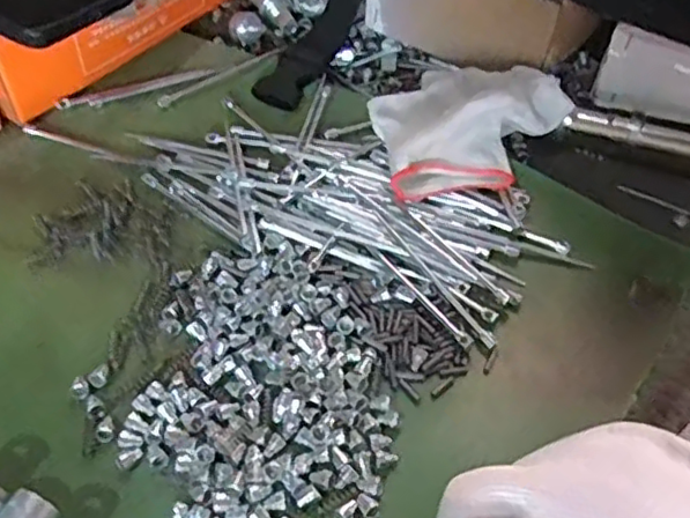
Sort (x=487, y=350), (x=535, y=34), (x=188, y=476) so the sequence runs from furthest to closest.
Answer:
(x=535, y=34)
(x=487, y=350)
(x=188, y=476)

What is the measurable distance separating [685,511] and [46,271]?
0.291 meters

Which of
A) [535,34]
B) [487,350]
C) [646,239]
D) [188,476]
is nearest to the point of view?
[188,476]

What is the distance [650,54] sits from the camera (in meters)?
0.385

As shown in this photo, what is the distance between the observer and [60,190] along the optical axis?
0.376m

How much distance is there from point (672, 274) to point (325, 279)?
0.172m

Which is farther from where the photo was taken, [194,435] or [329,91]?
[329,91]

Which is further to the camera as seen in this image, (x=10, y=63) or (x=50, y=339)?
(x=10, y=63)

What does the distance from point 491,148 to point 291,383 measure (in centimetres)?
16.4

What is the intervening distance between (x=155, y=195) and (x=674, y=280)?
26.8cm

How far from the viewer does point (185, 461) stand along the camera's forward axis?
0.926ft

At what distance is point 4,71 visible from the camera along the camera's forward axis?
15.25 inches

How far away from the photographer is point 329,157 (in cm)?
38.3

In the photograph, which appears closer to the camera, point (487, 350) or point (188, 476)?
point (188, 476)

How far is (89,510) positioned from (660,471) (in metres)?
0.206

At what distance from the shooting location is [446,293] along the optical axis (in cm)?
33.2

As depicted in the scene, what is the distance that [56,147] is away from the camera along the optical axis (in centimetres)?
39.8

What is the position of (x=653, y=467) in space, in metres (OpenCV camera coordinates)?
(0.090, 0.061, 0.204)

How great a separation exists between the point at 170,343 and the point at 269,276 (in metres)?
0.055

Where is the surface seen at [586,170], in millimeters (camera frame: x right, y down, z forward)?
(137, -50, 399)

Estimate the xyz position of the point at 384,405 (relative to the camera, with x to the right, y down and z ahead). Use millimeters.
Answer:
(17, 62, 298)

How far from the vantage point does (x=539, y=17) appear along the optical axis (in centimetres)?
39.5

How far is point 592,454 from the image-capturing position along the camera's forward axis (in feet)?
0.692
